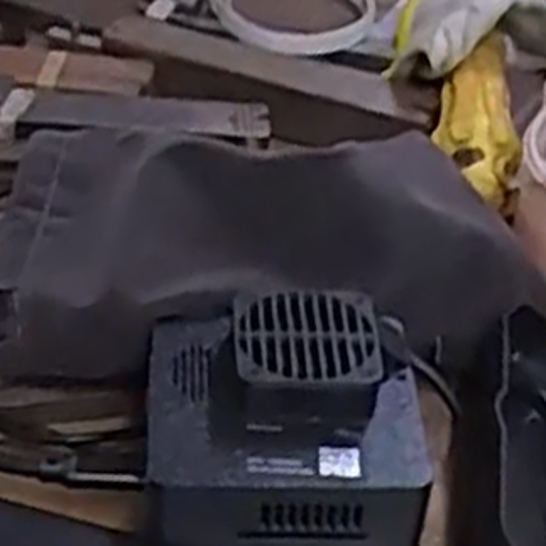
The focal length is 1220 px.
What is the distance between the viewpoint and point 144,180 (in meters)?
0.398

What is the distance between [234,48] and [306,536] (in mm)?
286

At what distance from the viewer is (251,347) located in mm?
341

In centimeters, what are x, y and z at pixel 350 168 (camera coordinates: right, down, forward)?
(2.3, -3.1, 38.3)

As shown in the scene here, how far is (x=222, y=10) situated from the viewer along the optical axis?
0.569 meters

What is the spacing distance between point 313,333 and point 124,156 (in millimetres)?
108

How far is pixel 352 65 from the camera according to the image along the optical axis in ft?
1.807

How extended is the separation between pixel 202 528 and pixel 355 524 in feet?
0.136

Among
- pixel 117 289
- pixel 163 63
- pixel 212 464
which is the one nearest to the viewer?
pixel 212 464

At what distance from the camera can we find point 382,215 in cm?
38.7

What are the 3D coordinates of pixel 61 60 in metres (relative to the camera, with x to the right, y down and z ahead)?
(-0.089, -0.090, 0.523)

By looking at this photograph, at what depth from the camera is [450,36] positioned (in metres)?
0.513

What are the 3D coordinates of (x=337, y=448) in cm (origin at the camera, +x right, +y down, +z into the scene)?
(1.7, 4.7, 32.9)

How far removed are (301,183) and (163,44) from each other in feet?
0.630

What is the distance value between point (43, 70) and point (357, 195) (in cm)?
18.5

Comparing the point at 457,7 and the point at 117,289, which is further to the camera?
the point at 457,7

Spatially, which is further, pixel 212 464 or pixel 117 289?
pixel 117 289

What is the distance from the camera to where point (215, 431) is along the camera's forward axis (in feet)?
1.099

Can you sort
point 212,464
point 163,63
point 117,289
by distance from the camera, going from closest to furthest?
1. point 212,464
2. point 117,289
3. point 163,63

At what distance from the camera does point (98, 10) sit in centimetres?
54.7

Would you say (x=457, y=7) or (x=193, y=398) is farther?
(x=457, y=7)

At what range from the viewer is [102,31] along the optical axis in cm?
54.0

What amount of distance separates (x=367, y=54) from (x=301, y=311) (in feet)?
0.764
